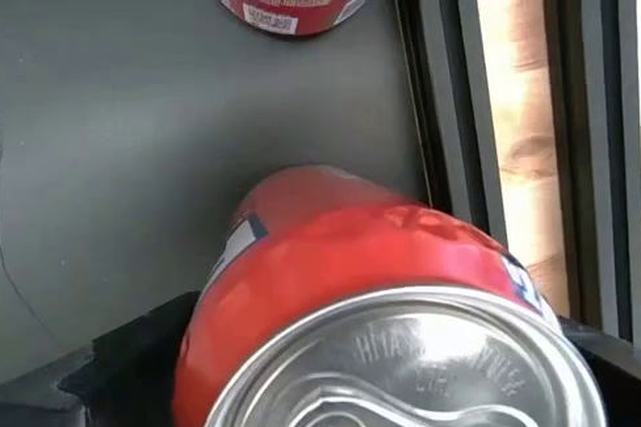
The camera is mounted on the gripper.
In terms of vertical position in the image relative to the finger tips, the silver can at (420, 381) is further down.
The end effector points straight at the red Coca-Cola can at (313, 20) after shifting 0.3 inches to the left and 2.9 inches up.
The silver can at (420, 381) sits 1.9 inches from the gripper's fingertips.
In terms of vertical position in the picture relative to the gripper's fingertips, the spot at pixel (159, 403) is further down.
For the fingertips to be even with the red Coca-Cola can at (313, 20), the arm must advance 2.0 inches.
